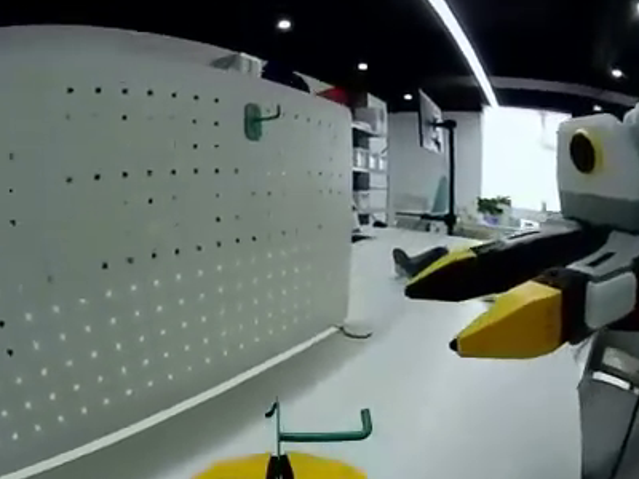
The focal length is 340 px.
Using depth, how far is point (203, 203) from point (459, 53) in inches? Number only. -> 184.5
Using depth, how far is point (15, 406) from point (529, 144) in inches? Number only. -> 233.9
Using depth, how far is point (381, 294) from point (67, 304) in inches? Number only. -> 26.0
Can you tell how far point (67, 304) is from the camera in inches? Number only. -> 8.6
How far does the camera sit from point (529, 144) in inches? Number only. -> 178.0
Report the depth value at point (15, 406). Use inches. Number only. -> 6.7
